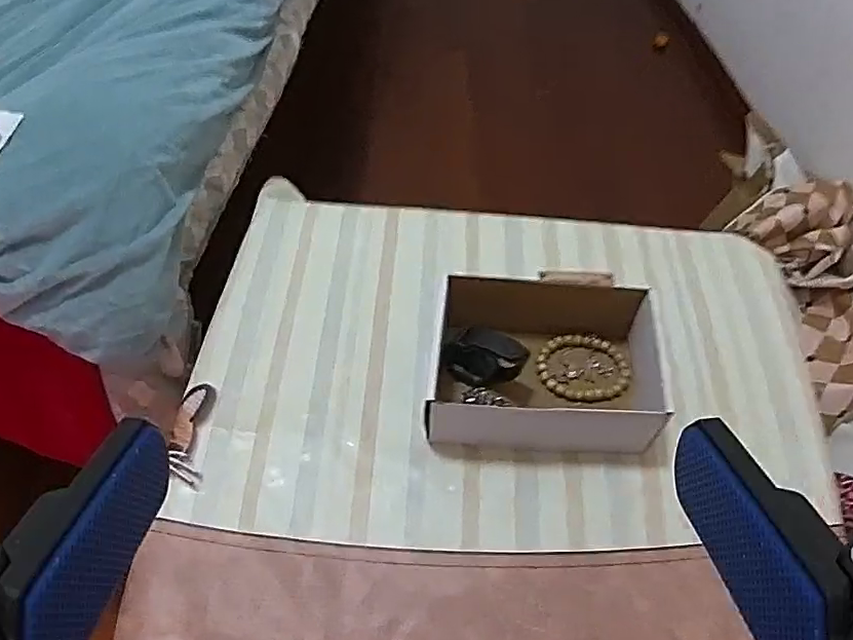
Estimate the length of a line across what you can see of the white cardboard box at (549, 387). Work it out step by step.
Real size ≈ 13.9 cm
Edge pixels: (546, 450), (556, 281)
Apparent size = sqrt((556 - 546)^2 + (450 - 281)^2) = 169 px
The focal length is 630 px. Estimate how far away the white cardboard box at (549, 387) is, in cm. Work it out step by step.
Depth = focal length * real size / apparent size = 630 * 13.9 / 169 = 51.8 cm
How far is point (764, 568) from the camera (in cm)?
7.3
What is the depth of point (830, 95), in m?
1.10
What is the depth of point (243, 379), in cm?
52.1
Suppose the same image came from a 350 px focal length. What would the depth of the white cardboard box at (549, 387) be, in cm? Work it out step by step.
Depth = focal length * real size / apparent size = 350 * 13.9 / 169 = 28.8 cm
